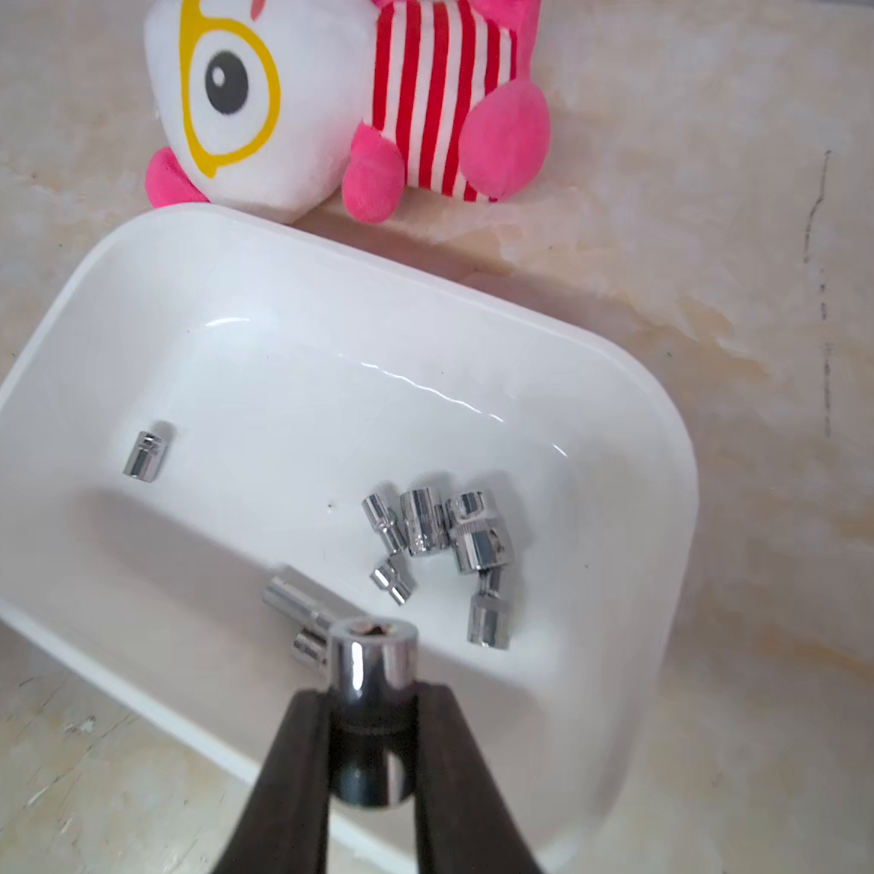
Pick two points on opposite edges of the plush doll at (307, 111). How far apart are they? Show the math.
Physical size ~ 17.9 cm
Edges: (159, 111), (547, 111)
Size in the image = 547 - 159 = 388 px
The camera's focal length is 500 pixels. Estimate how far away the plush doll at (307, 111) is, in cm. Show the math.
Depth = focal length * physical size / size in the image = 500 * 17.9 / 388 = 23.1 cm
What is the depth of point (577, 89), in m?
0.291
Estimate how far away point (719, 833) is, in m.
0.185
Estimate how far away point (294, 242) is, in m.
0.202
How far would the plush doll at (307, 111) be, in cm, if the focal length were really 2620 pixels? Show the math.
Depth = focal length * physical size / size in the image = 2620 * 17.9 / 388 = 120.9 cm
